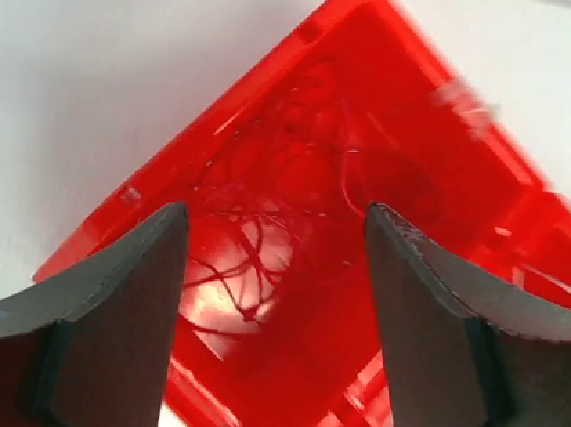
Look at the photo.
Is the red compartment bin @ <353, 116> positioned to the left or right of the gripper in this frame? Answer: right
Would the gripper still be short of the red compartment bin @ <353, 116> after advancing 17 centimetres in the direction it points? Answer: Nope
